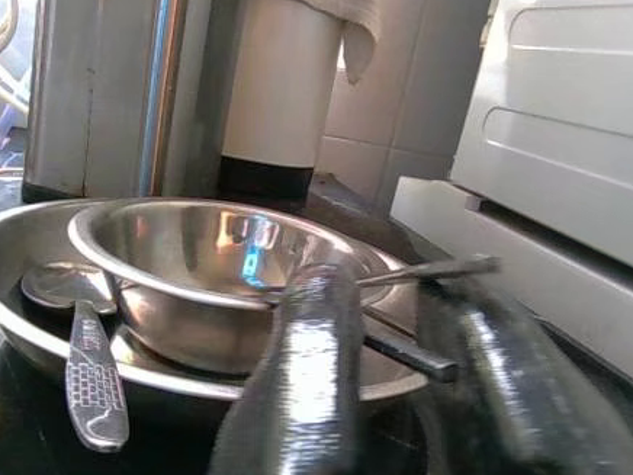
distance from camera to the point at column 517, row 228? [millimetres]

482 mm

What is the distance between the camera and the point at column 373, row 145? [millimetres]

725 mm

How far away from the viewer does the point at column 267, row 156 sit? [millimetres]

515 mm

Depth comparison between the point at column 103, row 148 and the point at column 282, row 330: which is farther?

The point at column 103, row 148

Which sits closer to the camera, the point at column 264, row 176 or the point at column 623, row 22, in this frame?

The point at column 623, row 22

